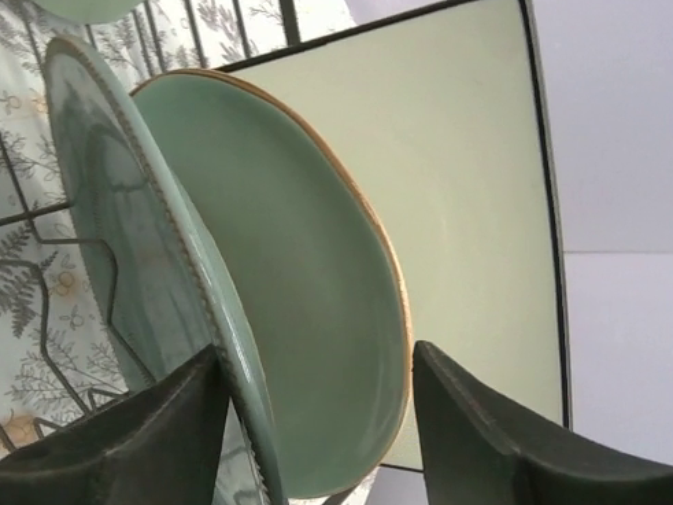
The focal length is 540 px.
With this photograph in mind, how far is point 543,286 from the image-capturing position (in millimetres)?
220

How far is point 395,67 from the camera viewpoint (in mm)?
220

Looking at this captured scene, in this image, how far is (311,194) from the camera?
0.590ft

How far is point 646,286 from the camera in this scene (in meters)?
0.580

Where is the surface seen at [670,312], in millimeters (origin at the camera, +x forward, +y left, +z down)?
(548, -341, 61)

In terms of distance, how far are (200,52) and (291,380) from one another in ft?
0.827

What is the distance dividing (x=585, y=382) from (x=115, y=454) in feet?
1.832

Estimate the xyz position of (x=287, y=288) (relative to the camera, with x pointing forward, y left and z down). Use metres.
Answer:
(0.200, 0.018, 0.014)

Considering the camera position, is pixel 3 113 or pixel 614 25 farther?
pixel 614 25

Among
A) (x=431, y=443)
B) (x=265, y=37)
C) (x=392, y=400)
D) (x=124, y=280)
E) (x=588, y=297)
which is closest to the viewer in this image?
(x=431, y=443)

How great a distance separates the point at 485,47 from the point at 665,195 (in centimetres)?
43.2

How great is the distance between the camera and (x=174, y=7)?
1.154 feet

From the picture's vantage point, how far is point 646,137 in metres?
0.497

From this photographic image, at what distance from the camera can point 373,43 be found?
222 mm

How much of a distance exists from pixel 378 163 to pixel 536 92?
68 mm

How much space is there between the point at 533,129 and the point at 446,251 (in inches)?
2.36

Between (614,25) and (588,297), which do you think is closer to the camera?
(614,25)

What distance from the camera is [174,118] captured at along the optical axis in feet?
0.658

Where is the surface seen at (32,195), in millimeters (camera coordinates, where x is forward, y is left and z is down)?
(281, 161, -30)

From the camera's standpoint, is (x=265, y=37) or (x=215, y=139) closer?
(x=215, y=139)

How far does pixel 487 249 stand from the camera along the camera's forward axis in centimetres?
22.5

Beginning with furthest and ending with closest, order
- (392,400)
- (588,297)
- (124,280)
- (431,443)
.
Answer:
(588,297), (124,280), (392,400), (431,443)

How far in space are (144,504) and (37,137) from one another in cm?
26.4
